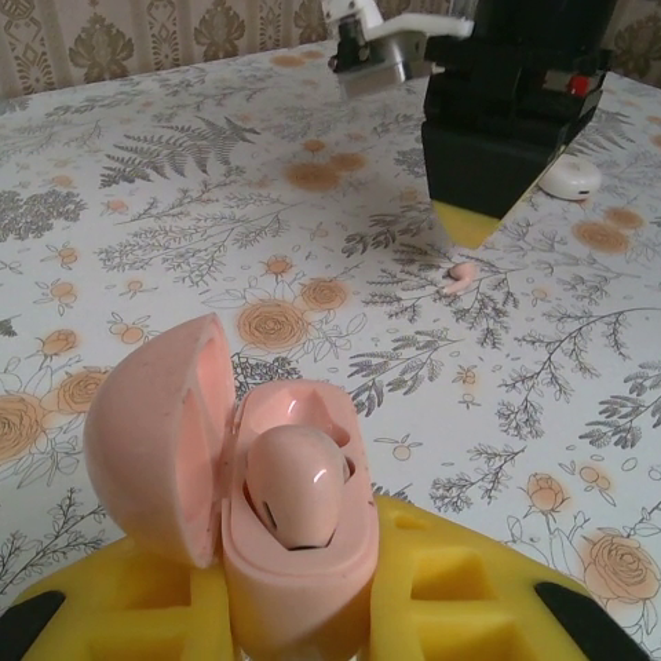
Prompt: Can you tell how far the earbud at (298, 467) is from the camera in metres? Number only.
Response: 0.066

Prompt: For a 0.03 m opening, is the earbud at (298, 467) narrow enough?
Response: Yes

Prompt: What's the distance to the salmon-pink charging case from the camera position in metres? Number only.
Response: 0.063

